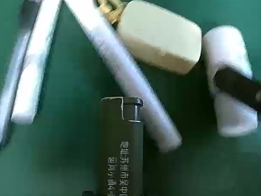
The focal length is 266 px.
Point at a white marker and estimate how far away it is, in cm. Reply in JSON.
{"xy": [120, 63], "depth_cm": 16.2}
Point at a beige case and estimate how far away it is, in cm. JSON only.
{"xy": [159, 35], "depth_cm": 17.3}
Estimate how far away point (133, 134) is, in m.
0.12
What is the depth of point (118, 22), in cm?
17.5
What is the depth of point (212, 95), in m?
0.20
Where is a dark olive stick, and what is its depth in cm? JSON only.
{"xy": [120, 175], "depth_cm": 11.5}
